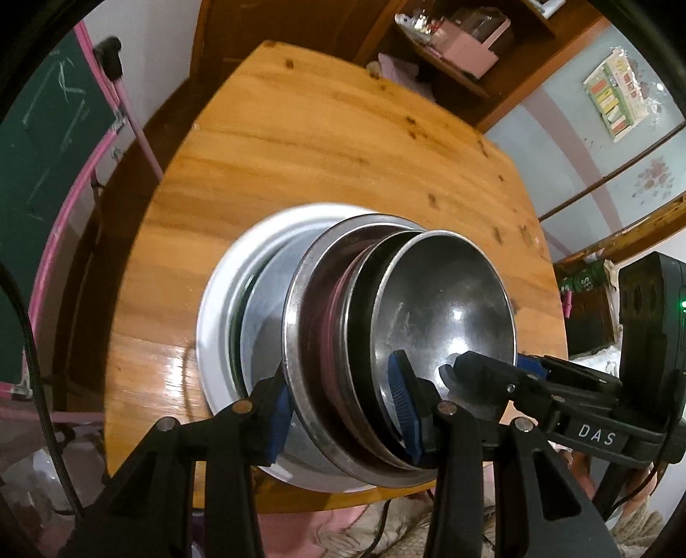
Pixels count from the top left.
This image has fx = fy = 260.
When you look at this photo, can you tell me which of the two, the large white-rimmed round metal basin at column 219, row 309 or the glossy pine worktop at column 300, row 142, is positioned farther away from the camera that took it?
glossy pine worktop

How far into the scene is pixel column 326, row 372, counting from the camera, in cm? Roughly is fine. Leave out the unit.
10

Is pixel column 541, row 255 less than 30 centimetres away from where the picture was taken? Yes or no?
No.

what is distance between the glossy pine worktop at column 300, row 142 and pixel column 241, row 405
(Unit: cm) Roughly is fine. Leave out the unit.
26

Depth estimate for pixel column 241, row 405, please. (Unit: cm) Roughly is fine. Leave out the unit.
8

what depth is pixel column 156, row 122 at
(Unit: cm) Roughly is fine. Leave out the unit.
82

